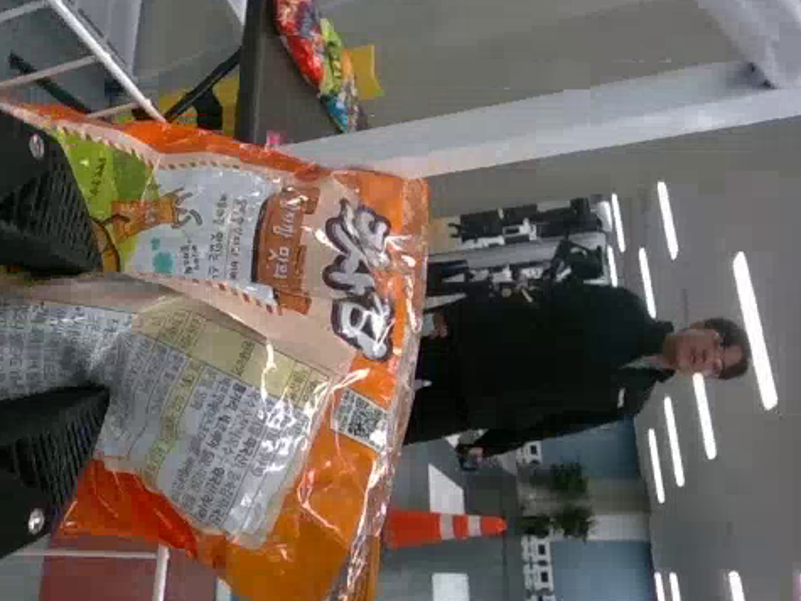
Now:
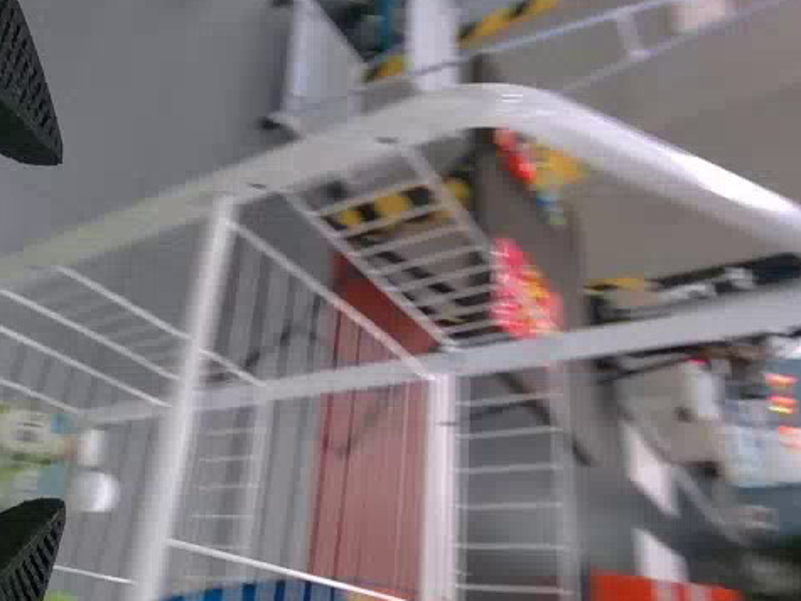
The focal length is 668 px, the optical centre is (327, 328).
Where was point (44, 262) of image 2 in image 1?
out of view
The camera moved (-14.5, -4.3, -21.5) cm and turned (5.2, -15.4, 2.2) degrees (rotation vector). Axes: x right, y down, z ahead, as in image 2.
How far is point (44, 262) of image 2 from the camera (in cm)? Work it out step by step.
Match in image 1: out of view, so can't triangulate
Estimated depth ≈ 45.1 cm
